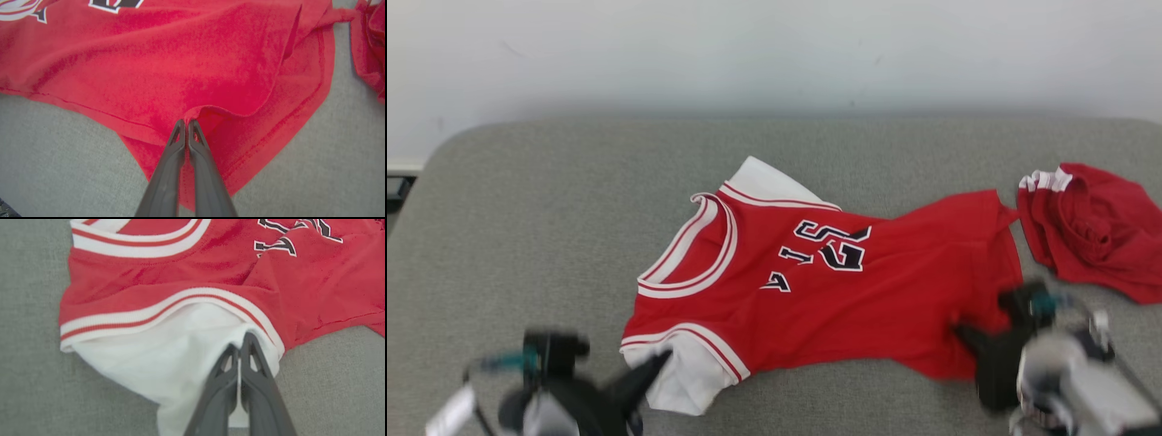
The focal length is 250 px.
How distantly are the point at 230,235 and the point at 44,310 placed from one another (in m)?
0.14

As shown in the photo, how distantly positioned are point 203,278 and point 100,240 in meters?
0.07

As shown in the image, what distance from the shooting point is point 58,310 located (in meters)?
0.15

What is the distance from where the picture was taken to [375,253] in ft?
0.87

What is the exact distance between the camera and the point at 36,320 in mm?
148

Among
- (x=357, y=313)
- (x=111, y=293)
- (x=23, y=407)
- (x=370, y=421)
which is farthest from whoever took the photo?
(x=357, y=313)

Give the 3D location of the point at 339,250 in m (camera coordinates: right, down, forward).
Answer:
(0.160, -0.084, 0.245)

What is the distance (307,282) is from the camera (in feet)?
0.72

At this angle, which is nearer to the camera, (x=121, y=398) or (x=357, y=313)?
(x=121, y=398)

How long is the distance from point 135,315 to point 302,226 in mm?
178

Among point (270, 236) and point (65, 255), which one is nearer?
point (65, 255)

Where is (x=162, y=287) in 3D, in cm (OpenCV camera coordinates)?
(-1.9, -2.6, 16.3)

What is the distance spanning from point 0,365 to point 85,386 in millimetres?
41

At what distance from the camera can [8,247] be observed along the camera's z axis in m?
0.16

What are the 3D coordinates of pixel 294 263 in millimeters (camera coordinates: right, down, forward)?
(91, -58, 210)

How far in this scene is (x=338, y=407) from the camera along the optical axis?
206mm

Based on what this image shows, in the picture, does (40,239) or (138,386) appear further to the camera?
(40,239)

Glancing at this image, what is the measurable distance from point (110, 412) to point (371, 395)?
0.780 ft

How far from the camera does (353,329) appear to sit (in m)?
0.24

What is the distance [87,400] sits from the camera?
0.14m

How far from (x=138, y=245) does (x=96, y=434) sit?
0.12 m

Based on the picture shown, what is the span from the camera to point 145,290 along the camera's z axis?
16.1cm

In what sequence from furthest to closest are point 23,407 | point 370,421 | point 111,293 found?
point 370,421 → point 111,293 → point 23,407
